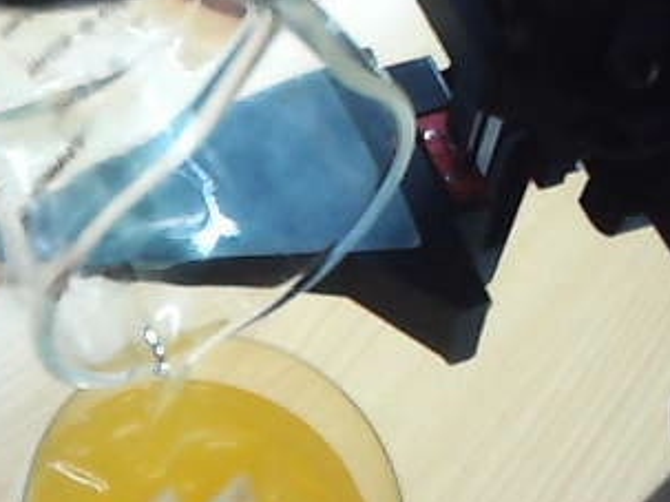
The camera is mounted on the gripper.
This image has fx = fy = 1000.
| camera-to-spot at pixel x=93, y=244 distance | 12.5 cm. |
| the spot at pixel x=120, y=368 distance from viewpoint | 14.5 cm. |
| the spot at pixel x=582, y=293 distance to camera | 47.0 cm. |
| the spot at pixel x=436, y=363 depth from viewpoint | 42.9 cm. |
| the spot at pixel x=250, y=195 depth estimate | 14.3 cm. |
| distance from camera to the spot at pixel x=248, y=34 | 11.4 cm. |
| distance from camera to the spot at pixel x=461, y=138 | 18.3 cm. |
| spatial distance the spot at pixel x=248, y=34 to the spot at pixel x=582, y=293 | 37.9 cm. |
